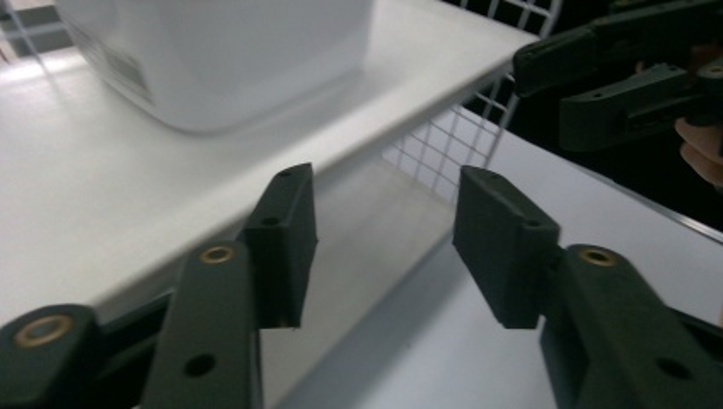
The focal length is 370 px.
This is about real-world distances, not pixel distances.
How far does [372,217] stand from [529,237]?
0.30 meters

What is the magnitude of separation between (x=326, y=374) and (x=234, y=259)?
244 millimetres

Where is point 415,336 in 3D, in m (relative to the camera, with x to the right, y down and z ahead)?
(0.045, 0.111, 0.312)

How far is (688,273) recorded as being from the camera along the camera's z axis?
0.39 m

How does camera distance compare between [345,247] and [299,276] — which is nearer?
[299,276]

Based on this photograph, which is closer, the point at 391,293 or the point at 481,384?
the point at 481,384

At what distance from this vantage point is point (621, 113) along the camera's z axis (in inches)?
5.62

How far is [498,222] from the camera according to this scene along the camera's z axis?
0.09 m

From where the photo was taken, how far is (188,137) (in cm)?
17.7

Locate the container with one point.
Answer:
(222, 51)

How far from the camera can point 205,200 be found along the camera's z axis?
128 millimetres

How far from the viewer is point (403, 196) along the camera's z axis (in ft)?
1.32

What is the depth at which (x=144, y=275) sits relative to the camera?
0.10 m

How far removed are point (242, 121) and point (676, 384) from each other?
0.18m

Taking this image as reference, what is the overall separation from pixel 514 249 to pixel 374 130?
0.10 m

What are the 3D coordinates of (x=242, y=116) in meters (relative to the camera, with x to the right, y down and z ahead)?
(-0.057, -0.042, 0.177)

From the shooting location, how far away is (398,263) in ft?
1.12

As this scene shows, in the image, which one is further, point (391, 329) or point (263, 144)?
point (391, 329)
